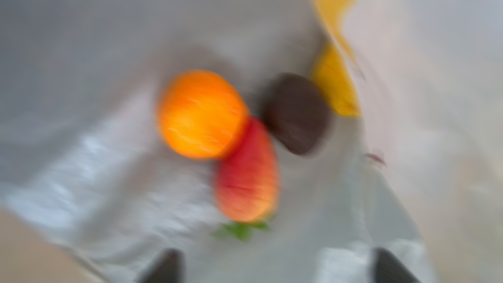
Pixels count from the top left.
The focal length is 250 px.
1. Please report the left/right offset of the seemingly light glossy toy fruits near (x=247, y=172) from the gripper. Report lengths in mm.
19 millimetres left
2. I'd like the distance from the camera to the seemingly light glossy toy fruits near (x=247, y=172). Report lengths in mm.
180 millimetres
